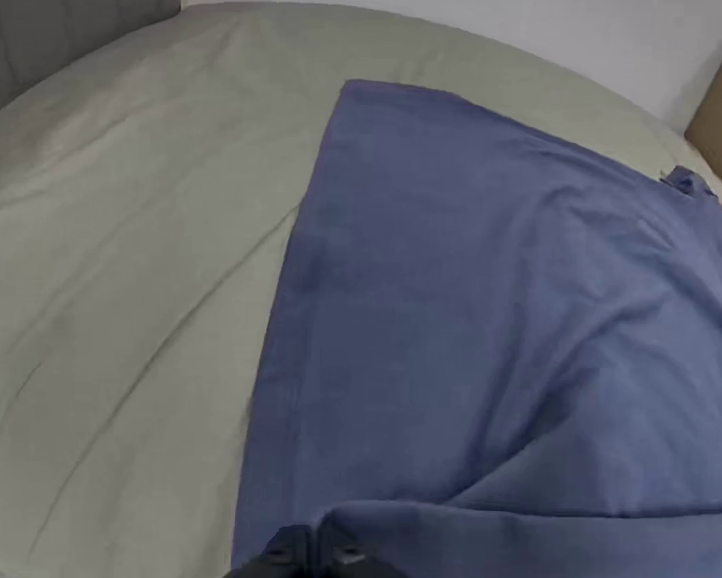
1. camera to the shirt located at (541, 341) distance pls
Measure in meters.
Depth: 0.210 m.
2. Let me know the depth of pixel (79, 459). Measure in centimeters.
Maybe 12.3 cm.
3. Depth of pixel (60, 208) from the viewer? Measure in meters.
I'd say 0.222 m.
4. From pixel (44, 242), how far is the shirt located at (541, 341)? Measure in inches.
They're about 12.4 in apart.
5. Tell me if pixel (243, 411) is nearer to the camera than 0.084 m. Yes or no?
no
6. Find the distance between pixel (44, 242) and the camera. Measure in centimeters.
19.9 cm or so.
